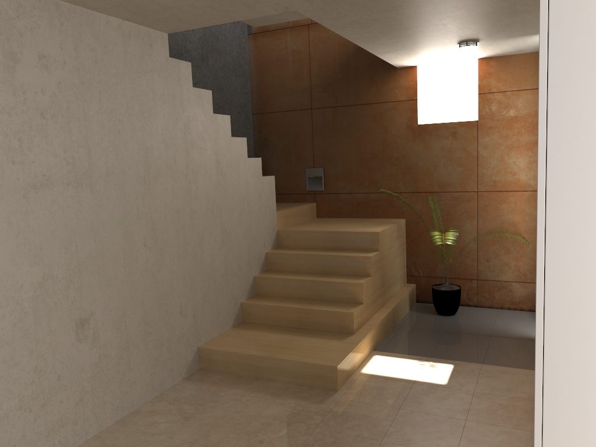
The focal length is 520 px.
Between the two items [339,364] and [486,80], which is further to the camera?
[486,80]

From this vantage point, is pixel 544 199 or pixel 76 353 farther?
pixel 76 353

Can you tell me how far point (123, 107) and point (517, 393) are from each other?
3.14m

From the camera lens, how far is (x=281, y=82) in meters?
6.03

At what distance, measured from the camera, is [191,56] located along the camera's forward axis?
203 inches

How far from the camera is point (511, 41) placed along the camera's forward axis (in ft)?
14.4

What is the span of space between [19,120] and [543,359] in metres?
2.57

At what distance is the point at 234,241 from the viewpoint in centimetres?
445

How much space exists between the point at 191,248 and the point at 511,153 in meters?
3.26

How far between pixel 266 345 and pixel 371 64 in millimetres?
3256

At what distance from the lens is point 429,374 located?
12.2ft

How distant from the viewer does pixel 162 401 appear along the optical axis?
11.4ft

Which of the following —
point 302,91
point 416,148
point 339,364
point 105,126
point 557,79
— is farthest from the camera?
point 302,91

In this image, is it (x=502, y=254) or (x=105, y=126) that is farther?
(x=502, y=254)

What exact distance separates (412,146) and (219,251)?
246 cm

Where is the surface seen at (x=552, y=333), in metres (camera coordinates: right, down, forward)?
(0.70, 0.30, 1.42)

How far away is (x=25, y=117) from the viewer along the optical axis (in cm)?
264

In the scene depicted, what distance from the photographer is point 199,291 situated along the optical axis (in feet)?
13.1

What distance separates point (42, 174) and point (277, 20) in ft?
8.60

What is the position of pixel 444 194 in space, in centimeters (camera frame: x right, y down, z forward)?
(153, -30, 540)

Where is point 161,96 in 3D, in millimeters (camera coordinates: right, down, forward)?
(-945, -881, 3575)

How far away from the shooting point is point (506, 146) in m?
5.09

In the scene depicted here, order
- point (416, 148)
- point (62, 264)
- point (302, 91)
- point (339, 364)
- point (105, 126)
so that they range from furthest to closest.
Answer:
point (302, 91)
point (416, 148)
point (339, 364)
point (105, 126)
point (62, 264)
